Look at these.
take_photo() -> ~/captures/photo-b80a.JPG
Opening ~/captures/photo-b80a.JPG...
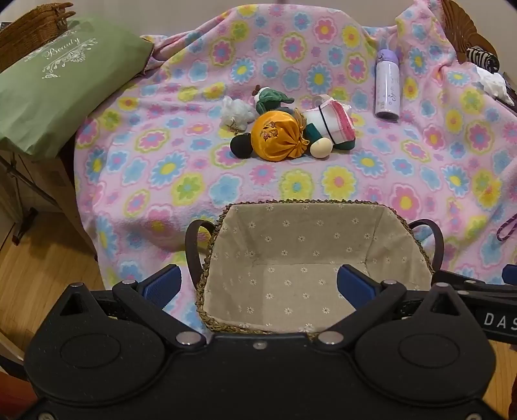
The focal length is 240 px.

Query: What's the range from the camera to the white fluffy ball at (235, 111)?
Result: 42.5 cm.
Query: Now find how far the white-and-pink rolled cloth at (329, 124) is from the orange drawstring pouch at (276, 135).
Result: 9.5 cm.
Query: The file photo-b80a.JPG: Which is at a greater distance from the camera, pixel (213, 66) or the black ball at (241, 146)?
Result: Pixel (213, 66).
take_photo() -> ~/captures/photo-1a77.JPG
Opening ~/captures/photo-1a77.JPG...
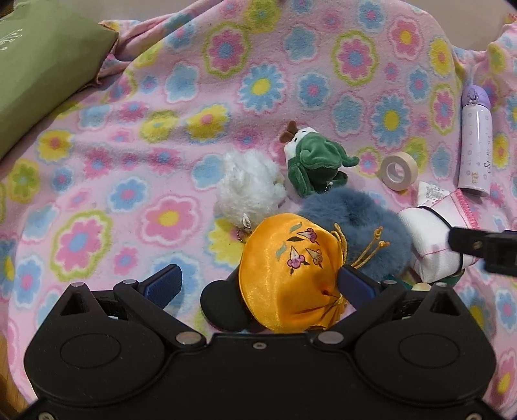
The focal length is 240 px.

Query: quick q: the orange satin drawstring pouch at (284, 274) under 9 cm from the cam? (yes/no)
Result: No.
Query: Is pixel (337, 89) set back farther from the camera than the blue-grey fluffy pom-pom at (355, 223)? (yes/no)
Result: Yes.
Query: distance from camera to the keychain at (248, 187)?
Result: 19.3 cm.
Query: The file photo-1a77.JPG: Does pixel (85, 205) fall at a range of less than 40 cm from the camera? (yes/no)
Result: Yes.
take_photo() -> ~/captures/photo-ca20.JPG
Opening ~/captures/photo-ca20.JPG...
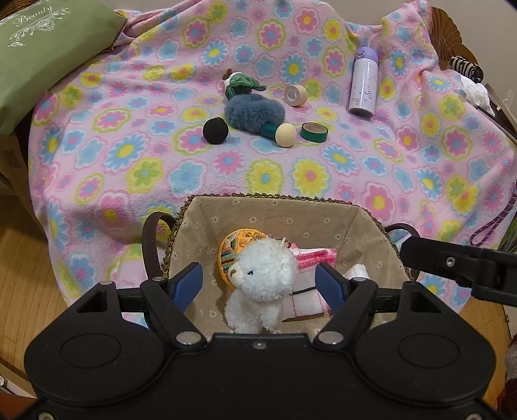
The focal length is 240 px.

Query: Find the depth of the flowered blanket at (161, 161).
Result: 30.3 cm.
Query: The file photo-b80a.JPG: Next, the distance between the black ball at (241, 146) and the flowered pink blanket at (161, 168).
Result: 13.9 cm.
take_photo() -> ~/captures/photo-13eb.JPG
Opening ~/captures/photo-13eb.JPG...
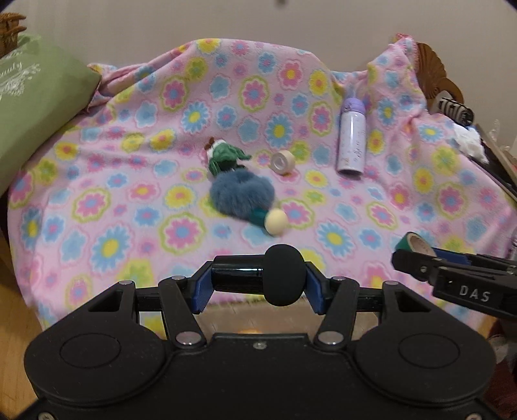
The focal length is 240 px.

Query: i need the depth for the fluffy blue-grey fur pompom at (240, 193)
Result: 35.9 cm.
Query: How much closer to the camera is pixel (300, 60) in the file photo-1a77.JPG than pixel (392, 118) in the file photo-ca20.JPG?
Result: 20.6 cm.
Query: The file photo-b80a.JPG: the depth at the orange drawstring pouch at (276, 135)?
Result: 35.1 cm.
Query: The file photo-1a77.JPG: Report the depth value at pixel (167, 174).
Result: 26.4 cm.
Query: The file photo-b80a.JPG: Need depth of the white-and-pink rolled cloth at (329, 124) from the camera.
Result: 37.0 cm.
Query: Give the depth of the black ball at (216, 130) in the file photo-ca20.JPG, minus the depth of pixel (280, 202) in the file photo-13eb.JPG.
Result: -9.3 cm.
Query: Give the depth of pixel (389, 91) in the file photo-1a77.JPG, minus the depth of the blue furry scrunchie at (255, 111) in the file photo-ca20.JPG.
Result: -8.6 cm.
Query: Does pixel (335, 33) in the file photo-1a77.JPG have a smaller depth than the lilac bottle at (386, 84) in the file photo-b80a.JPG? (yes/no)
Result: Yes.
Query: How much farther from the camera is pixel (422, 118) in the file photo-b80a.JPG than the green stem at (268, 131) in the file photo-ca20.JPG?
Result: 7.7 cm.
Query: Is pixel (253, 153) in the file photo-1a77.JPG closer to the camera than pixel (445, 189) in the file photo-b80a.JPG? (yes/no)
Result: Yes.
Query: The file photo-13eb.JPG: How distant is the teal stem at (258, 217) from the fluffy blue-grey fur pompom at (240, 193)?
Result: 4.4 cm.
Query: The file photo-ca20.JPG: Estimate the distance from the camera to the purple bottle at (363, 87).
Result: 47.6 cm.
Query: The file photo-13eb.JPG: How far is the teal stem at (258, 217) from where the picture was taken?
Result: 36.0 cm.
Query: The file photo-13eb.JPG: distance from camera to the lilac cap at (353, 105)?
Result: 51.3 cm.
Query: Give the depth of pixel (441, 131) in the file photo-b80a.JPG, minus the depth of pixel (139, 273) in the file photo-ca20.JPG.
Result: 13.7 cm.
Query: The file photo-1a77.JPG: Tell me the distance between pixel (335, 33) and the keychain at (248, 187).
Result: 25.4 cm.
